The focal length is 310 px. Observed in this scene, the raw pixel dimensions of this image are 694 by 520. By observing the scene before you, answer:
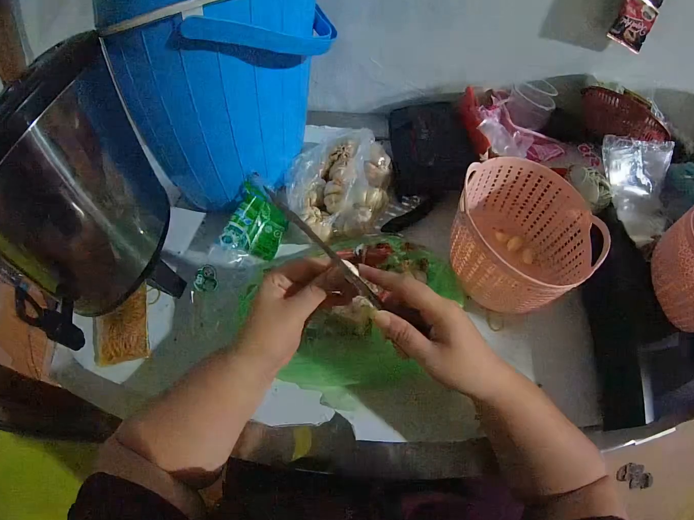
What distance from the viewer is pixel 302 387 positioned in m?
0.330

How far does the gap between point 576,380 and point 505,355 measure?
11.6 cm

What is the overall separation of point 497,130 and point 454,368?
1.139 feet

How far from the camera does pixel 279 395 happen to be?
0.327 meters

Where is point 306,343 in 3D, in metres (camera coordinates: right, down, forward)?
(-0.047, 0.095, 0.349)

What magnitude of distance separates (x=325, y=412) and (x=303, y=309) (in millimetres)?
130

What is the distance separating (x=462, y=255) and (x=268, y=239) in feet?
0.795

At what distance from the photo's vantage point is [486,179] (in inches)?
14.44

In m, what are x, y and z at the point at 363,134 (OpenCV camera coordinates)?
(0.021, -0.184, 0.434)

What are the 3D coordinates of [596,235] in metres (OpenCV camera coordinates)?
(0.296, -0.033, 0.288)

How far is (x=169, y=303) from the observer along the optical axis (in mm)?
378

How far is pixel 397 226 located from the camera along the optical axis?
16.99 inches

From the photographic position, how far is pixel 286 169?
419mm

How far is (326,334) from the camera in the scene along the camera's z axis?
0.352m

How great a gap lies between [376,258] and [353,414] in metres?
0.190

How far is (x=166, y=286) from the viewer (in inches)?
15.13

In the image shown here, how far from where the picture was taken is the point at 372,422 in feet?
1.008
